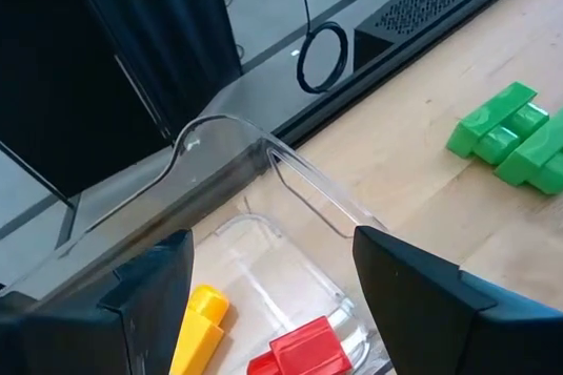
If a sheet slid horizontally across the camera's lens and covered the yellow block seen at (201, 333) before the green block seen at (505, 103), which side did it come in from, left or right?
Left
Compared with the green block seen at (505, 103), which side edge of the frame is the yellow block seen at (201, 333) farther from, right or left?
Right
